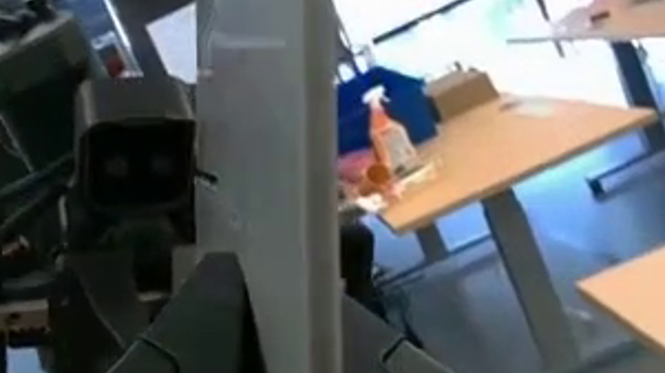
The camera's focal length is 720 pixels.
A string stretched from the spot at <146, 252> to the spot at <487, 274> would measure 11 ft.
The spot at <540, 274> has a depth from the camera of 8 ft.
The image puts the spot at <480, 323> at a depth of 10 ft.
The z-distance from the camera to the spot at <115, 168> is 1 ft.
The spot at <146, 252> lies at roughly 1 ft from the camera.
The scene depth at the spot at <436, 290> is 12 ft.
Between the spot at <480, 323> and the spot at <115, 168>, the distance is 10 ft.
